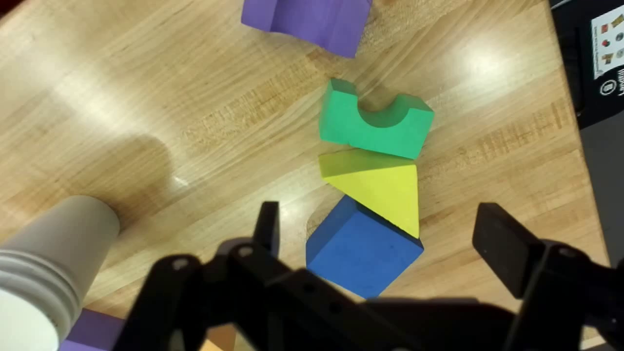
Prompt: Which is farther from the spot the photo was taken from, the surface at (18, 28) or the surface at (62, 192)? Reply in plain English.
Response: The surface at (62, 192) is the farther one.

Prompt: Using depth, how far is the surface at (428, 69) from the surface at (94, 50)? Reply in plain English.
Response: Somewhere around 0.247 meters.

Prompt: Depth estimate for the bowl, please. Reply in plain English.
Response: I can't spot any bowl.

Prompt: The surface at (492, 147) is it farther from camera than the green block?
Response: Yes

Prompt: Where in the image do you see the blue block, and how far from the camera (in meters)?
Response: (366, 258), 0.310 meters

